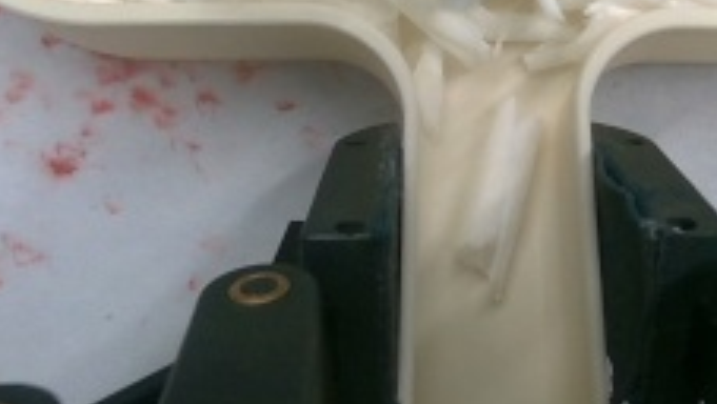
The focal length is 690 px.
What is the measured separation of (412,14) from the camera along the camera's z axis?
10.0 centimetres

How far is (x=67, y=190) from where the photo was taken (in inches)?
4.70

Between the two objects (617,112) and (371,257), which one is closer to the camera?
(371,257)

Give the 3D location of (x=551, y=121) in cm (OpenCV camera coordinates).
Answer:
(2.9, -1.2, 9.9)

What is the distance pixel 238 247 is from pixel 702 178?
0.257 ft

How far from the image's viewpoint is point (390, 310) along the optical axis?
0.08 metres

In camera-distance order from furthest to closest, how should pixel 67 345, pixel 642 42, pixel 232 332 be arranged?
pixel 67 345 → pixel 642 42 → pixel 232 332

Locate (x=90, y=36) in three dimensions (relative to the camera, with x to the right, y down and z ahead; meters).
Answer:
(-0.036, -0.023, 0.101)

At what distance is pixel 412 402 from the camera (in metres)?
0.10

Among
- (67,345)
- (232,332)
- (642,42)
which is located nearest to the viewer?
(232,332)

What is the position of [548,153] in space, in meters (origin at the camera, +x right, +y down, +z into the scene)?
(0.028, -0.007, 0.099)

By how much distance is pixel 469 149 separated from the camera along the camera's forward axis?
0.10 metres

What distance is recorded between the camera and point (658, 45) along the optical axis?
3.73 inches

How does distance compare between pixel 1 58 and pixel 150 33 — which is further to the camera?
pixel 1 58

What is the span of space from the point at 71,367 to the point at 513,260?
7.2 centimetres

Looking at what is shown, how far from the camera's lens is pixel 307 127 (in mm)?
117

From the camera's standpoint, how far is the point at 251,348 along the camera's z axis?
6.4 cm

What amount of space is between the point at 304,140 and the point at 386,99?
0.02 m

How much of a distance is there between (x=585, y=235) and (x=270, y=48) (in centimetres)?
5.1

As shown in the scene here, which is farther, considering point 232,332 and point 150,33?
point 150,33

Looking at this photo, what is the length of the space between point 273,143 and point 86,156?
1.20 inches

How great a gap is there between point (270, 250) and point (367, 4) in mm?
42

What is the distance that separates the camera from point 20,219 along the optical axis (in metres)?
0.12
